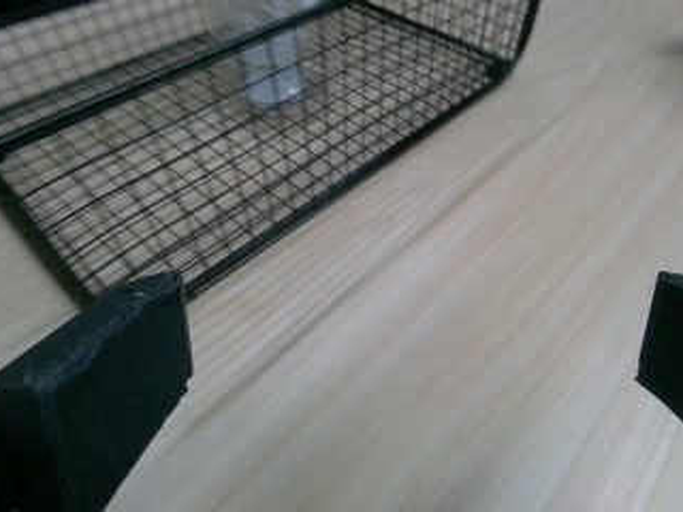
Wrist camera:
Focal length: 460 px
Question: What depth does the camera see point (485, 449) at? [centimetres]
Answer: 17.4 cm

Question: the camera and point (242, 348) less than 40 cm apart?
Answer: yes

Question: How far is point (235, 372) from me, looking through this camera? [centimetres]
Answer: 20.0 cm

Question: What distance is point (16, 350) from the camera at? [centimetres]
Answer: 20.7 cm

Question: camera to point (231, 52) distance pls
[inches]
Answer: 6.4 in

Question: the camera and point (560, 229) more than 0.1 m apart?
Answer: yes

